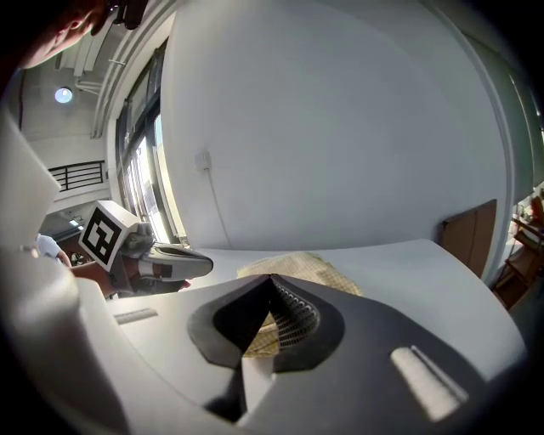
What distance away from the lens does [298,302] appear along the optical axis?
70mm

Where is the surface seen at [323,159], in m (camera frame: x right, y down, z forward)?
(0.190, -0.199, 0.434)

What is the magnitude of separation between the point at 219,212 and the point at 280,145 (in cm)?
45.8

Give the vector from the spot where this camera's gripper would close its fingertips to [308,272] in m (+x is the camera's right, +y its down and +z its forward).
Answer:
(0.073, 0.052, 0.106)

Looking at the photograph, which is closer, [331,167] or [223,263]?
[331,167]

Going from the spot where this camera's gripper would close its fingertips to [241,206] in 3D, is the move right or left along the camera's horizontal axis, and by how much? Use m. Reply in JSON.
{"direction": "left", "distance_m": 0.137}

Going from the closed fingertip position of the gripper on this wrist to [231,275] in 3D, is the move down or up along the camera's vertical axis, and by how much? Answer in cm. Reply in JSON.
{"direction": "down", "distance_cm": 15.4}

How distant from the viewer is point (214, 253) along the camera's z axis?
2.117 feet

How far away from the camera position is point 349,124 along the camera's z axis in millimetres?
368

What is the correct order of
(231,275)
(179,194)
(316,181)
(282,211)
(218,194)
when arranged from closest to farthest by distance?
(231,275), (316,181), (282,211), (218,194), (179,194)

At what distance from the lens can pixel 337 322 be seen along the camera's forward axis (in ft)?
0.153

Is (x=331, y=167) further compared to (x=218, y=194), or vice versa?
(x=218, y=194)

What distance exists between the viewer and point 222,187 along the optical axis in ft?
2.051

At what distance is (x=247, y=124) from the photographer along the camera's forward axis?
496mm

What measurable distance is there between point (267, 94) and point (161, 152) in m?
1.651

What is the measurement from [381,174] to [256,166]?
0.493 metres

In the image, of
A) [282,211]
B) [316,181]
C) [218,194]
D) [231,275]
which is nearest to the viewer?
[231,275]

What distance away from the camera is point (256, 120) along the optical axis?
47.9 cm

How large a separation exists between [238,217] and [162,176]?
1519 mm

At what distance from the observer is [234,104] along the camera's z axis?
48.9 centimetres

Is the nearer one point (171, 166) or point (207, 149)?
point (207, 149)

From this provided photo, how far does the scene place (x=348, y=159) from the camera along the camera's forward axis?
0.404 meters

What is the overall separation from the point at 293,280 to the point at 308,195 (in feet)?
1.403

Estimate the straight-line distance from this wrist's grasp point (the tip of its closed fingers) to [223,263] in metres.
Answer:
0.468

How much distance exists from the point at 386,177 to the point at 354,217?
0.191 metres

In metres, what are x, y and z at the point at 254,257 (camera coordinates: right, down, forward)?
(-0.069, 0.178, 0.496)

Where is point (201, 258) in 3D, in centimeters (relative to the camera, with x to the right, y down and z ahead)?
(-10.9, 7.0, 18.0)
